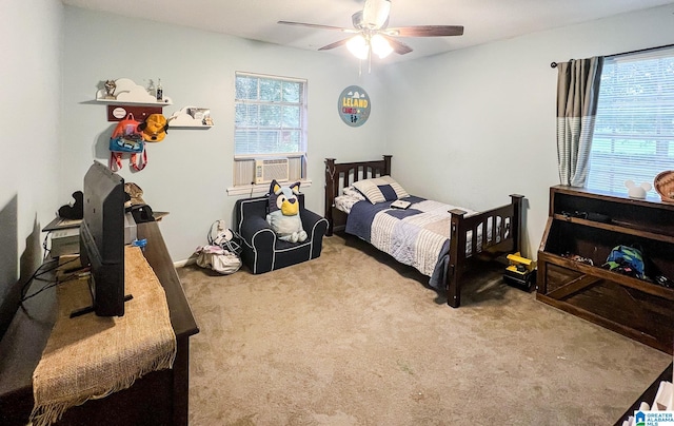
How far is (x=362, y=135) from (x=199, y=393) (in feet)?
12.5

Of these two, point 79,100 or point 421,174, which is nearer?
point 79,100

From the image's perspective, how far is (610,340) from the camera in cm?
259

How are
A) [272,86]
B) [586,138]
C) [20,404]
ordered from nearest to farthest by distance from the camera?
[20,404]
[586,138]
[272,86]

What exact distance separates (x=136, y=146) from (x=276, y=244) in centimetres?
157

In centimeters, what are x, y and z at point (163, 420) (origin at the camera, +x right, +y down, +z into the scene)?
(-56, 67, 119)

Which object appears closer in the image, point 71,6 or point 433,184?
point 71,6

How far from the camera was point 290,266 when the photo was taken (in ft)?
12.6

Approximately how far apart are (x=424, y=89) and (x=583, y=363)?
3464 mm

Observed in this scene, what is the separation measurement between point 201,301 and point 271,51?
2.73 m

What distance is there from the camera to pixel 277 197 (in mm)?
4027

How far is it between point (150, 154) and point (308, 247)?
180 centimetres

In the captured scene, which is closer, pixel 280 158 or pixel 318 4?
pixel 318 4

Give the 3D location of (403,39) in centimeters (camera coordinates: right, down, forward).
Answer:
(68, -177, 373)

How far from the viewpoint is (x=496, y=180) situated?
3994mm

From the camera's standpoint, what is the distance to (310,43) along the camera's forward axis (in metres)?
4.02

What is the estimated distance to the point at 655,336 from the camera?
2.50 m

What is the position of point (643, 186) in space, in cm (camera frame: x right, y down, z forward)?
(235, -21, 281)

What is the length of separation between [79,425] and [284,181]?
3.51 meters

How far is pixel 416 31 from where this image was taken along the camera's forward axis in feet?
7.90

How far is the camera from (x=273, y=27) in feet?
11.3

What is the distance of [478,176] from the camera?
417 cm

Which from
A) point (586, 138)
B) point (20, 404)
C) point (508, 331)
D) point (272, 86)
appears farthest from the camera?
point (272, 86)
